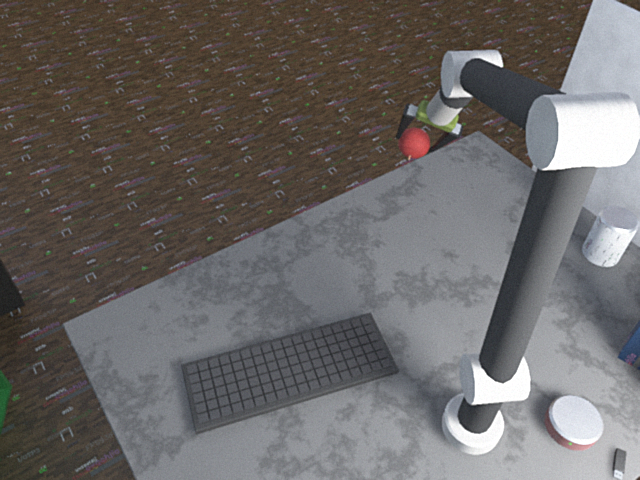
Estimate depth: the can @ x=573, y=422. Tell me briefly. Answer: Roughly 959 mm from the viewpoint.
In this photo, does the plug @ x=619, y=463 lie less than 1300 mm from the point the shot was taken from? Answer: yep
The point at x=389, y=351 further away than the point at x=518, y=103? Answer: yep
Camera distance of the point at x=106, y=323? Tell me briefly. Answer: 1112 mm, roughly.
